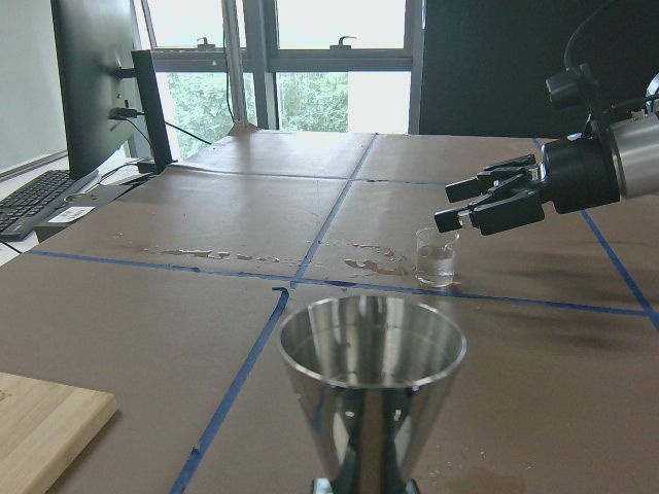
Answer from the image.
Operator: Is point (30, 209) less than 70 cm out from the lens? Write 1 for yes and 0 for no.
Robot: 0
Operator: Is point (69, 269) more in the foreground than point (192, 420)? Write 1 for yes and 0 for no.
Robot: 0
Operator: Compute the norm of the vector from point (308, 453) to point (27, 177). Report lengths in centimetres. Round it.
Robot: Looks like 128 cm.
Operator: Along the viewing direction, how far away is point (114, 86) in centimetres? Round it.
Robot: About 101 cm.
Operator: Point (27, 177) or point (308, 453): which one is nearer the camera?
Robot: The closer one is point (308, 453).
